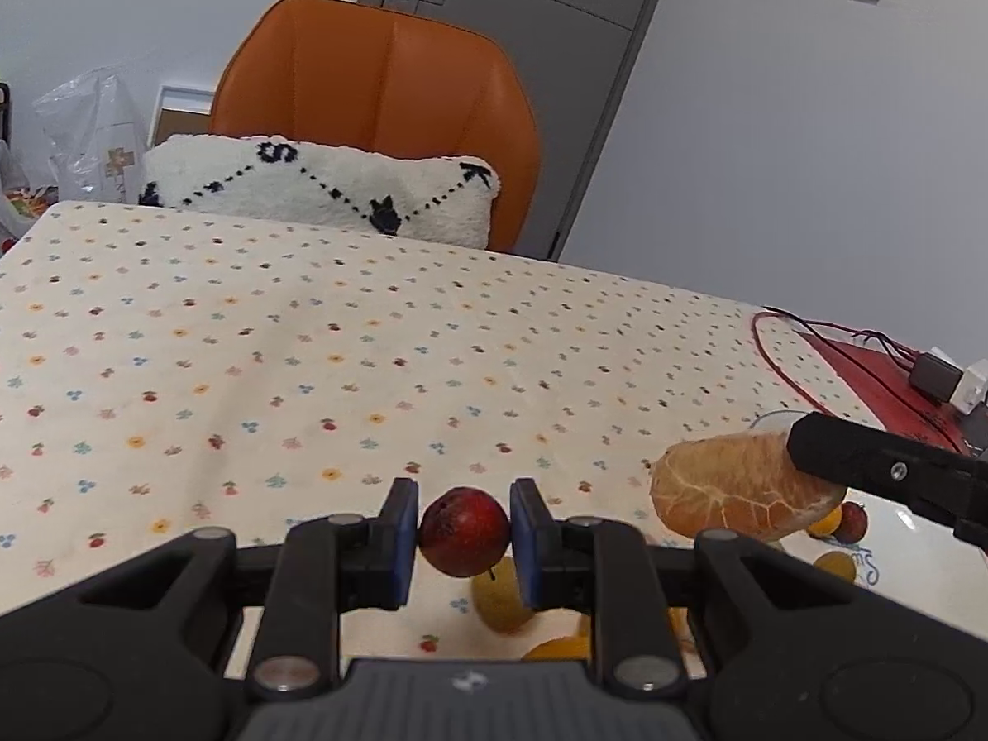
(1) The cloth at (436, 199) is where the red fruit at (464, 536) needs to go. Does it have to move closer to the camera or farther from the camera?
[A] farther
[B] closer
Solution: A
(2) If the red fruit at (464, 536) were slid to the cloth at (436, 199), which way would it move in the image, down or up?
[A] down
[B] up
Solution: B
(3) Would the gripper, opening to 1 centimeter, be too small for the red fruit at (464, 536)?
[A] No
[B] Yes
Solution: B
